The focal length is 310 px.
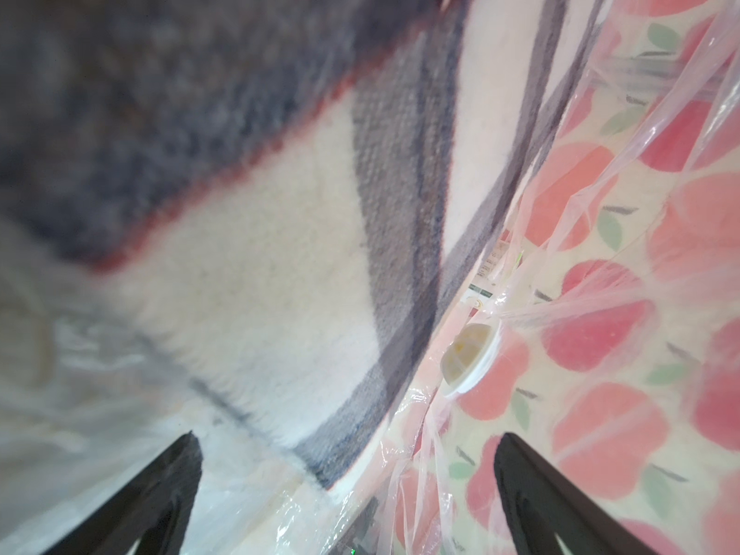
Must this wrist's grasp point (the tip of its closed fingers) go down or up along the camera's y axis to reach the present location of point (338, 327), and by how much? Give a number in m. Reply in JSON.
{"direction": "up", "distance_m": 0.037}

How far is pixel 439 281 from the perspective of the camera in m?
0.137

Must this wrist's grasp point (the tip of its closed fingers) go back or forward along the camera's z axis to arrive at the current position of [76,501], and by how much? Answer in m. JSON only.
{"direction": "back", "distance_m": 0.023}

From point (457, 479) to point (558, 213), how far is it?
1.750 feet

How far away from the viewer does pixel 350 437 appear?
127mm

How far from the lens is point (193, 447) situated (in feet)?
0.284

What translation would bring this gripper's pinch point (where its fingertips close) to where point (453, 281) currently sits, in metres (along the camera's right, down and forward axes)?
(0.048, -0.047, 0.064)

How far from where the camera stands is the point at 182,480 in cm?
8.1

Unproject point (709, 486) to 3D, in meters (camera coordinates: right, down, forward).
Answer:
(0.499, 0.288, 0.496)

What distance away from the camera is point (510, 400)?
2.034ft

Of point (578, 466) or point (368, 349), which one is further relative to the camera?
point (578, 466)

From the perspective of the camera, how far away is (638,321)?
538 millimetres

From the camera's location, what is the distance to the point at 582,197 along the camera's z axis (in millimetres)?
579

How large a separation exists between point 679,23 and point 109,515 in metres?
0.712

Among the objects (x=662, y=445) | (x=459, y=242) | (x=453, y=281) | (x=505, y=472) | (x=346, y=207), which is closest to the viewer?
(x=346, y=207)

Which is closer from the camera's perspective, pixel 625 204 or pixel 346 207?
pixel 346 207

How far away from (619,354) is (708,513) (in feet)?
0.747

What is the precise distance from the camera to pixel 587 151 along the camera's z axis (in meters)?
0.578

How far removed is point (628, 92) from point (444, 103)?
2.234ft

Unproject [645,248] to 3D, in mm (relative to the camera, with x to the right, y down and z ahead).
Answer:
(450, -46, 538)

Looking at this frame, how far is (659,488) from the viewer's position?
52.0 cm

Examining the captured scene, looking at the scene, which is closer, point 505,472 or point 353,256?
point 353,256

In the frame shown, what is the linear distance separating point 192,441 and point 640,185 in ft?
2.307

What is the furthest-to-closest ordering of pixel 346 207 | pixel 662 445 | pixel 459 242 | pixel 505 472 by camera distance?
pixel 662 445 → pixel 459 242 → pixel 505 472 → pixel 346 207

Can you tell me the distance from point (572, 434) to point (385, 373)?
61.0 cm

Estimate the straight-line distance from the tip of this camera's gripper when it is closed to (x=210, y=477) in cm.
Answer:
6.2

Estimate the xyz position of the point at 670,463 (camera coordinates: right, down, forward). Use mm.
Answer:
(463, 269, 515)
